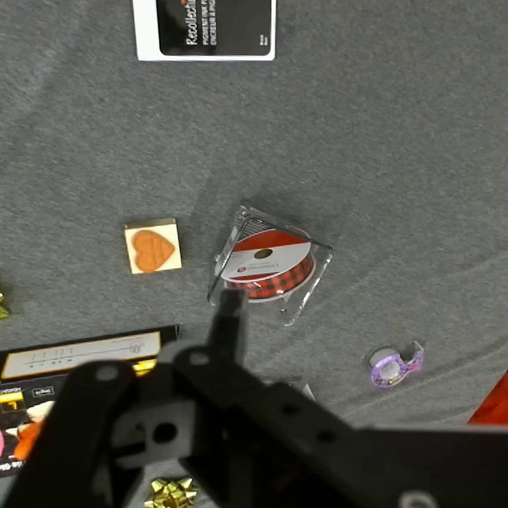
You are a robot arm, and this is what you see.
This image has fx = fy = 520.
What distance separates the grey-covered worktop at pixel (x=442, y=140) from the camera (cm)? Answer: 58.1 centimetres, roughly.
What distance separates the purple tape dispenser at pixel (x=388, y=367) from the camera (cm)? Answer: 71.0 centimetres, roughly.
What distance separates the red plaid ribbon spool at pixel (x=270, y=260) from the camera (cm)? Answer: 50.6 centimetres, roughly.
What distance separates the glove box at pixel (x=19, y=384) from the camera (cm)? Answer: 53.9 centimetres, roughly.
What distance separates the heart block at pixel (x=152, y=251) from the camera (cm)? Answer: 53.0 centimetres, roughly.
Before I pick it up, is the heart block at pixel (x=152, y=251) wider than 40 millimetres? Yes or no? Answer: Yes
